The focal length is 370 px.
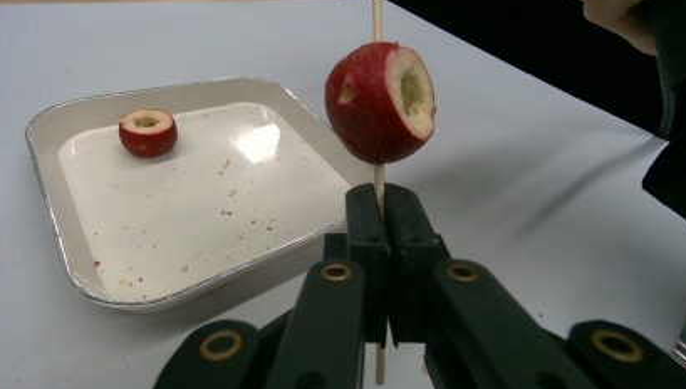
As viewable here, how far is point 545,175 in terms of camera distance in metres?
0.278

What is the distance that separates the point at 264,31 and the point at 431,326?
38.1 cm

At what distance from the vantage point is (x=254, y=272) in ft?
0.551

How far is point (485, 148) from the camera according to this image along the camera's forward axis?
0.291m

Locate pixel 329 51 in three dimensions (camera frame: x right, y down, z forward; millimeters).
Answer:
(-14, -148, 376)

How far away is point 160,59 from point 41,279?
0.693 ft

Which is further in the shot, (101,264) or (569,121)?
(569,121)

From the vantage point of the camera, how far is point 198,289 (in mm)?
140

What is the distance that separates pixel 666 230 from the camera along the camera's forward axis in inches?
9.93

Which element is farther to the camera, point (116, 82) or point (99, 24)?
point (99, 24)

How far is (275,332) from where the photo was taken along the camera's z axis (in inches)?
2.57

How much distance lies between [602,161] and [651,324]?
16.7cm

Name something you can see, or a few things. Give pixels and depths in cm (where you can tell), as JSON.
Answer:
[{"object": "thin wooden skewer", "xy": [378, 19]}, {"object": "shallow white tray", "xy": [49, 173], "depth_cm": 17.5}, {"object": "cored red fruit", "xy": [379, 99], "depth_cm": 8.2}]

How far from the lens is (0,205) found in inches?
6.65

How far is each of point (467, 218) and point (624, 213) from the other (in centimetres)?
12.9

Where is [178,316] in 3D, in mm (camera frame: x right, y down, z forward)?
(-67, 49, 147)

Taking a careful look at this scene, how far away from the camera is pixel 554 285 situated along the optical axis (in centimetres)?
19.7

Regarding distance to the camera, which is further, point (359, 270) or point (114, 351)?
point (114, 351)
